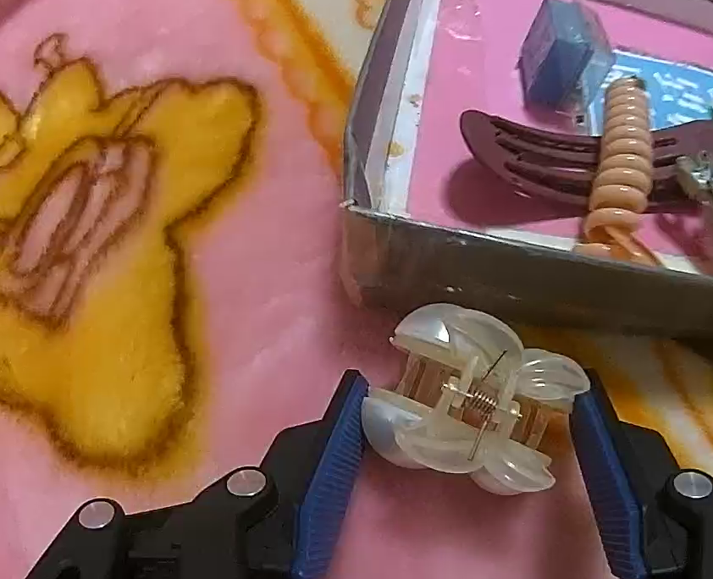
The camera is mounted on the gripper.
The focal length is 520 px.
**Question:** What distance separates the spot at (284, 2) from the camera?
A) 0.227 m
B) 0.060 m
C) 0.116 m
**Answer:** A

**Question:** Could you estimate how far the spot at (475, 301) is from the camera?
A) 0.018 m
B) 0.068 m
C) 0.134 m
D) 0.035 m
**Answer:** C

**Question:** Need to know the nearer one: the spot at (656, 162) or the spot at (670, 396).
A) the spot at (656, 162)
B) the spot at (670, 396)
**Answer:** B

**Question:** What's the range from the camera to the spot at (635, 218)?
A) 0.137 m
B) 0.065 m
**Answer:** A

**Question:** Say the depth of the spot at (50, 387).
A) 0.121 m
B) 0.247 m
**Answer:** A

